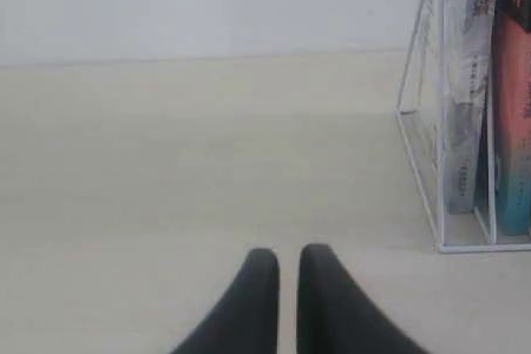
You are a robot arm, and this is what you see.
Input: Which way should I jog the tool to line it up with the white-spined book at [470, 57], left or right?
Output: To grasp the white-spined book at [470, 57], the jaws have to slide right.
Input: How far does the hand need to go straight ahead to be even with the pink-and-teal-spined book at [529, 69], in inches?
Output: The remaining forward travel before the fingers are even with the pink-and-teal-spined book at [529, 69] is 9.0 inches.
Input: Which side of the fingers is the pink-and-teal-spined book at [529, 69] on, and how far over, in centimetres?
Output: The side-to-side move that centers the gripper on the pink-and-teal-spined book at [529, 69] is 13.6 centimetres right.
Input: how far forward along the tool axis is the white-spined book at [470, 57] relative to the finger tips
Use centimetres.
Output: The along-axis distance from the fingertips to the white-spined book at [470, 57] works out to 25.5 centimetres.
